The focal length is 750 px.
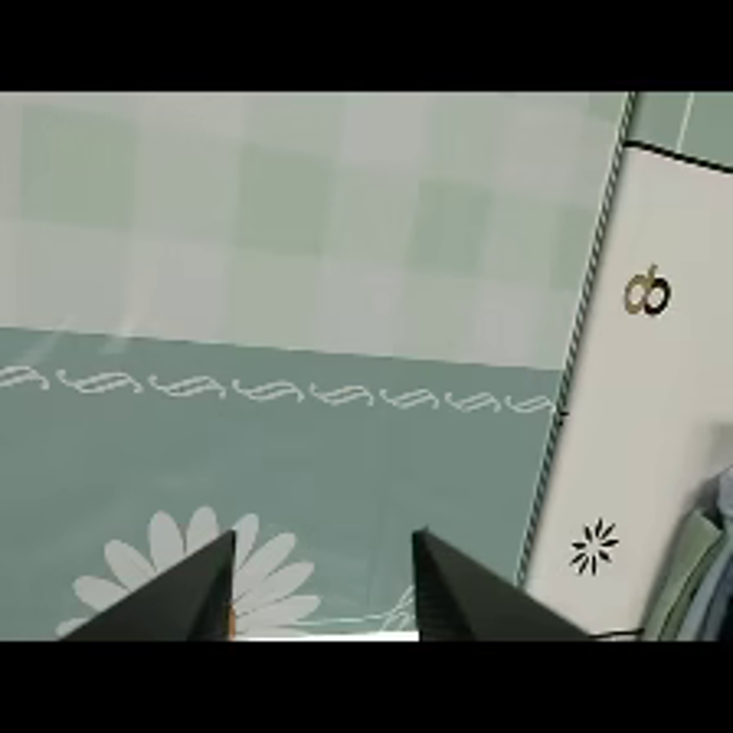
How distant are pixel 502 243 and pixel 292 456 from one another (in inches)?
5.65

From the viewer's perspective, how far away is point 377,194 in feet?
1.075

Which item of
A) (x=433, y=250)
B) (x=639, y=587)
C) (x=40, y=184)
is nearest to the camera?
(x=40, y=184)

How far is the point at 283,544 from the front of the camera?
35.5 centimetres

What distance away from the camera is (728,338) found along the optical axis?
17.53 inches

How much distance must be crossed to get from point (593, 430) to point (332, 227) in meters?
0.200

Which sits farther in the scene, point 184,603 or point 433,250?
point 433,250

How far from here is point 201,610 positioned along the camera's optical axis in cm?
15.5

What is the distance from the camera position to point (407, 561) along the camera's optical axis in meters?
0.389

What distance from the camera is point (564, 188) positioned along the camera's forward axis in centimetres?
36.8

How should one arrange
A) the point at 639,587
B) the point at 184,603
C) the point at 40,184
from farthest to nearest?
the point at 639,587 > the point at 40,184 > the point at 184,603

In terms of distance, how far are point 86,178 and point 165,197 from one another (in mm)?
30

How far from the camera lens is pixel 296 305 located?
326 mm

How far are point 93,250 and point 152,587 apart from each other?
171 mm

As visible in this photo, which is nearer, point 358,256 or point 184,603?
point 184,603

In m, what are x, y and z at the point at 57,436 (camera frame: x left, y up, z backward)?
(0.104, -0.011, -0.299)

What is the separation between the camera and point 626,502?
1.469 ft

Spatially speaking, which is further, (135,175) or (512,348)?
(512,348)

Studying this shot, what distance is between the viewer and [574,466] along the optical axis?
1.386 ft

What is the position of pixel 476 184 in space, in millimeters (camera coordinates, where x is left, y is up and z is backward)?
(-73, 103, -346)

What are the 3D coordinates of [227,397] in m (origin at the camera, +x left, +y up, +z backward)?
(0.039, 0.005, -0.324)

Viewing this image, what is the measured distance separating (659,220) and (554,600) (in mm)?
222

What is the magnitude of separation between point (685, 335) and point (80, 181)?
338mm
